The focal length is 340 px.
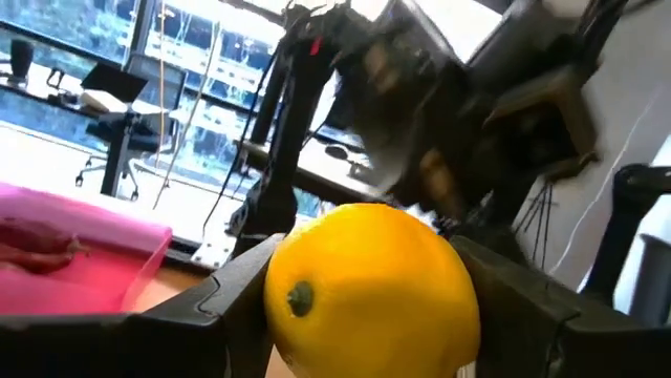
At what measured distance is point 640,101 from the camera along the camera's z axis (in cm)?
293.2

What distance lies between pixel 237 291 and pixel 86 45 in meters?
3.71

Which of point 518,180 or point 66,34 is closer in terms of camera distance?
point 518,180

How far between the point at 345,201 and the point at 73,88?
1822 mm

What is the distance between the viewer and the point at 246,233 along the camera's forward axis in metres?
0.52

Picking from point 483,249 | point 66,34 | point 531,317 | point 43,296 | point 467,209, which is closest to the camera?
point 531,317

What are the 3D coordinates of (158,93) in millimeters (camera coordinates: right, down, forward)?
(-1307, -714, 2451)

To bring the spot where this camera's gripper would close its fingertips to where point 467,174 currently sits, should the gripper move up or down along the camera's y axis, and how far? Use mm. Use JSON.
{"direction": "up", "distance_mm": 29}

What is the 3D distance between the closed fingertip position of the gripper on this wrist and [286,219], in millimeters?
432

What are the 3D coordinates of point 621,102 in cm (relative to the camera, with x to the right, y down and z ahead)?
(250.6, -79.6, 297.7)

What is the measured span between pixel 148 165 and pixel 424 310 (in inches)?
120.71

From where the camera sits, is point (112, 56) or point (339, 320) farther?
point (112, 56)

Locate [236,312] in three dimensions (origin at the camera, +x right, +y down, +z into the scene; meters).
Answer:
(-0.019, 0.022, 0.062)

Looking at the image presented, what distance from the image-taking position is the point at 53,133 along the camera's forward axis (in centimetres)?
293.3

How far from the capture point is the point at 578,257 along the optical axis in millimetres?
3214

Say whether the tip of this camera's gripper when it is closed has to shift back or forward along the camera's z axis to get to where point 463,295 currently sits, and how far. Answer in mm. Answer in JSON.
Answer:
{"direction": "back", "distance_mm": 32}

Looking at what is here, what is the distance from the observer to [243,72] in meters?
3.07

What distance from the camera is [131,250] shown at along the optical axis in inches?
20.08

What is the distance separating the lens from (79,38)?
111.19 inches

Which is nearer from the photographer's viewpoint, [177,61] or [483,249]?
[483,249]

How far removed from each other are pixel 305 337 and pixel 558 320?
0.05m

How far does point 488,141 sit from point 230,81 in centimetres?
321.7

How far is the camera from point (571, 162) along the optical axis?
0.603ft

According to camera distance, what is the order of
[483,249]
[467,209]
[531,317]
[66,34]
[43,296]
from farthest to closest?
1. [66,34]
2. [43,296]
3. [467,209]
4. [483,249]
5. [531,317]

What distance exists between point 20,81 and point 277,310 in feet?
7.33

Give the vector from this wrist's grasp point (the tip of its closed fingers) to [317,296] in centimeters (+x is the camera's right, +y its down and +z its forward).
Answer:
(-1.5, 0.4, -3.6)

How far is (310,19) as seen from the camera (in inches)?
17.68
